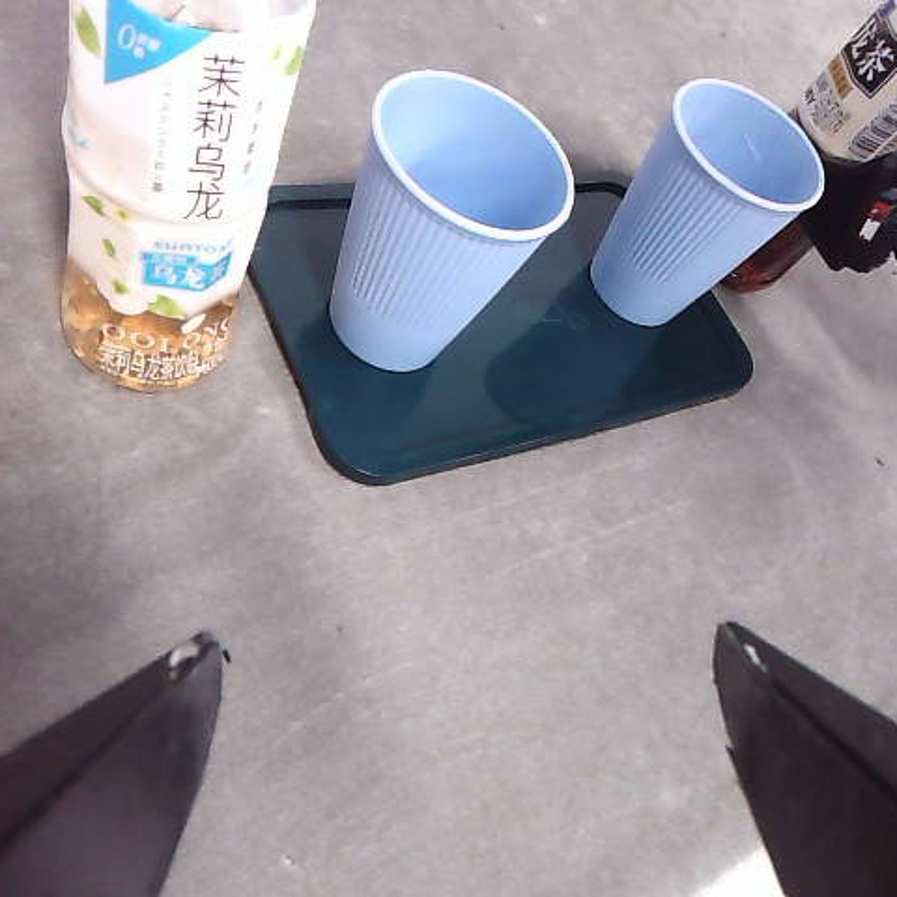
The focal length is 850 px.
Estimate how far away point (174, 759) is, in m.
0.105
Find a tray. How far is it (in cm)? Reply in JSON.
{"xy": [550, 369], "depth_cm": 43.3}
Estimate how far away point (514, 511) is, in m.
0.386
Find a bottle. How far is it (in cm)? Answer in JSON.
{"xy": [180, 94], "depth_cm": 22.3}
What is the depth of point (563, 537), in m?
0.390
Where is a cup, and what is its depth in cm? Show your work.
Position in the image: (714, 215)
Edge pixels: (650, 151), (739, 261)
Apparent size = √((739 - 650)² + (261 - 151)²) = 141 px
True size ≈ 7.0 cm
Depth = focal length · true size / apparent size = 850 · 7.0 / 141 = 42.2 cm
